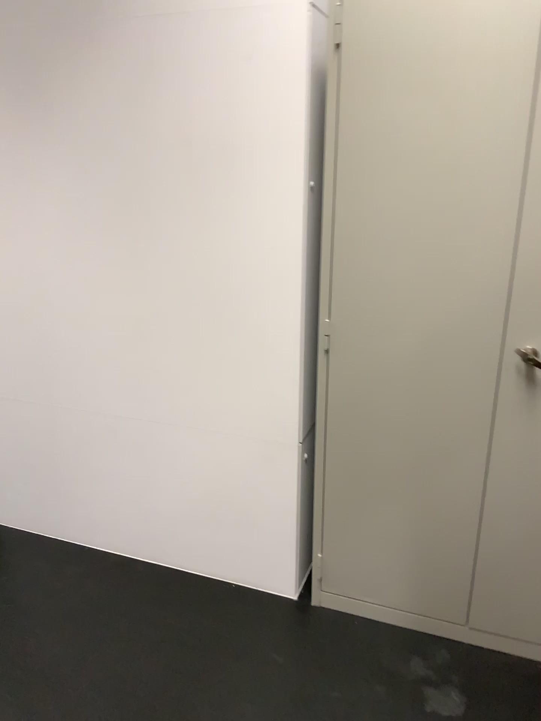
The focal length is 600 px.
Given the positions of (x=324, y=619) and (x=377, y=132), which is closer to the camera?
(x=377, y=132)

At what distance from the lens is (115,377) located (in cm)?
207

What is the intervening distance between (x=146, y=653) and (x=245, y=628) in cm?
31

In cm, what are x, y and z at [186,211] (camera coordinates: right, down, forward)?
(-25, -43, 180)

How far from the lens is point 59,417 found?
7.26 ft

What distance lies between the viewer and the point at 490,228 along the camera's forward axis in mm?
1505

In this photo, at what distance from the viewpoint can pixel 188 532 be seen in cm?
215

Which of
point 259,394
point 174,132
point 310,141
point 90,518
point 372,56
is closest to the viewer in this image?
point 372,56

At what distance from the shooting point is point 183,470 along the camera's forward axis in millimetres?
2086

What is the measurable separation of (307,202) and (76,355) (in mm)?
996

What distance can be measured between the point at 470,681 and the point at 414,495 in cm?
54

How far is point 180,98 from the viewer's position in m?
1.70

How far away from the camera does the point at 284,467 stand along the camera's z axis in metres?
1.94

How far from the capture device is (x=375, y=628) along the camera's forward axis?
1915mm

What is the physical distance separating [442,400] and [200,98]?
1092 millimetres

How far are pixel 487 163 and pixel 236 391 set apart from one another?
0.98 meters

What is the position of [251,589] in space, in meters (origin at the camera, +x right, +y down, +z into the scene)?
(-0.07, 0.83, 2.11)

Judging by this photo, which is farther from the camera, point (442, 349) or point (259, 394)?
point (259, 394)

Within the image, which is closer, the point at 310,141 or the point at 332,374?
the point at 310,141

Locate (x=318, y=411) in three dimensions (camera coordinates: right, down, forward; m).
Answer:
(0.15, 0.18, 1.82)

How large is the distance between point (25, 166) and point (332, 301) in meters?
1.11

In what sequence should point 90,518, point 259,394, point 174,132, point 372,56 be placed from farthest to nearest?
point 90,518 > point 259,394 > point 174,132 > point 372,56

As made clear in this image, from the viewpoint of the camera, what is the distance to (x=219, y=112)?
1676mm
